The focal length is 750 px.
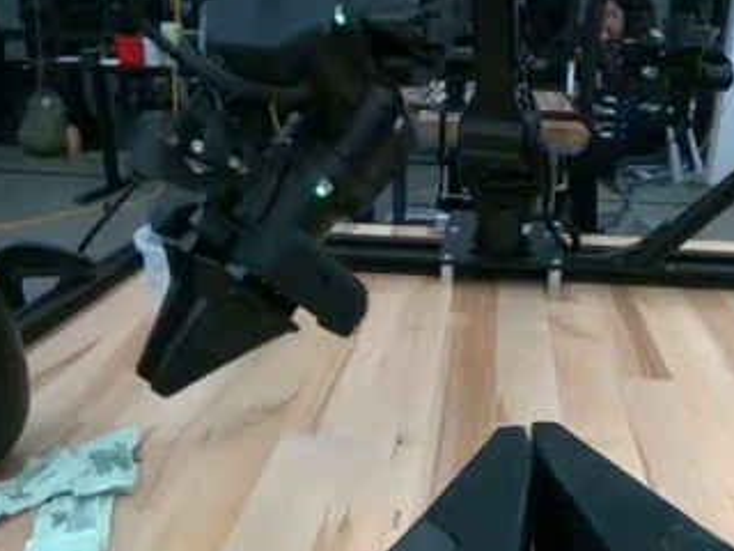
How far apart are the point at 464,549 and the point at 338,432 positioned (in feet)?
1.358

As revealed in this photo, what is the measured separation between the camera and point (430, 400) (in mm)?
513

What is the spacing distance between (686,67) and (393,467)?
195.2 centimetres

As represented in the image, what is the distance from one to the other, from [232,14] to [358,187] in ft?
0.351

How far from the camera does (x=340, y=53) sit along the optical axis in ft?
1.230

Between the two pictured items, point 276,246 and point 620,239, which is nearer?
point 276,246

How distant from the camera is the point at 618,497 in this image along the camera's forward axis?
74mm

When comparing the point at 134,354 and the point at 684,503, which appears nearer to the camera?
the point at 684,503

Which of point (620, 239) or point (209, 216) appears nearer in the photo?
point (209, 216)

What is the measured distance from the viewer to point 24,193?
4133 millimetres

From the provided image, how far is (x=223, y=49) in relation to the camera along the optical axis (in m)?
0.364

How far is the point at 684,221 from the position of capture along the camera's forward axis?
747 mm

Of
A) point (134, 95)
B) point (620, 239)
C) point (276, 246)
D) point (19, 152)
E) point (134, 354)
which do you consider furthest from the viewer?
point (19, 152)

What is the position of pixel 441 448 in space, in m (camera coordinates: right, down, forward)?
(0.047, 0.107, 0.450)

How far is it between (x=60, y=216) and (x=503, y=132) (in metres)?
3.469

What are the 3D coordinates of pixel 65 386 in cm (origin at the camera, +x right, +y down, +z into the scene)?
(-20.4, 7.7, 53.5)

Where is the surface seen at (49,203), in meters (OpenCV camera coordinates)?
(-1.565, -0.351, 3.988)

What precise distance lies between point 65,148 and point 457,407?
4.807m

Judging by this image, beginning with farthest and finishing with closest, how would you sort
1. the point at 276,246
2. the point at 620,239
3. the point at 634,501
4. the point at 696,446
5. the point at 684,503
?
the point at 620,239, the point at 696,446, the point at 684,503, the point at 276,246, the point at 634,501

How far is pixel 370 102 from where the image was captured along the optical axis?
412 millimetres

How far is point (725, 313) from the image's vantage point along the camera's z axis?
66.4 centimetres

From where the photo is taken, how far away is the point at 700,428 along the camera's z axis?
467 mm

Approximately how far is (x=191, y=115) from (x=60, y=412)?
234 mm
